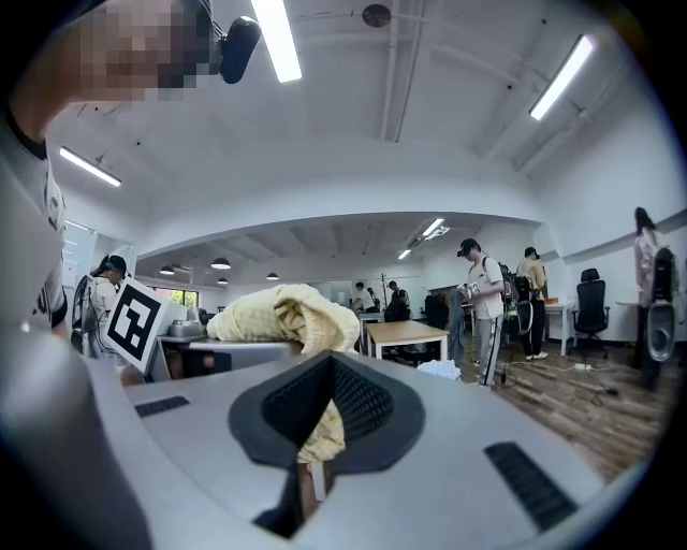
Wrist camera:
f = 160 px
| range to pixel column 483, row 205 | 1.58 m |
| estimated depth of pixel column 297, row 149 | 1.91 m |
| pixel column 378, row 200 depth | 1.70 m |
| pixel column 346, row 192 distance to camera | 1.75 m |
